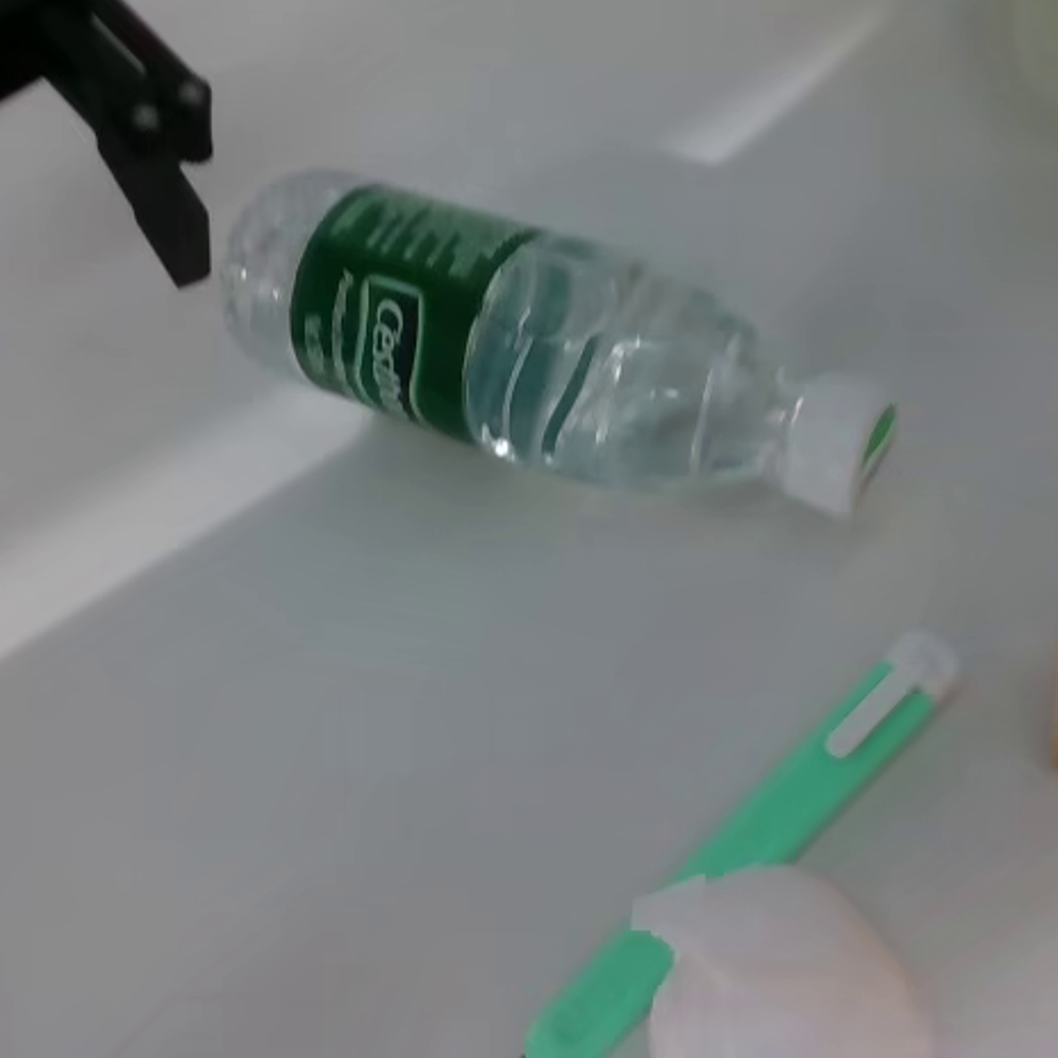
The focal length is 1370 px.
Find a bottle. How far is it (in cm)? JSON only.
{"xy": [515, 340], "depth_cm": 32.1}
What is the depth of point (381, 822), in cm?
32.6
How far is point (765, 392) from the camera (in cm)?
32.0
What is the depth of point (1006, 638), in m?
0.318
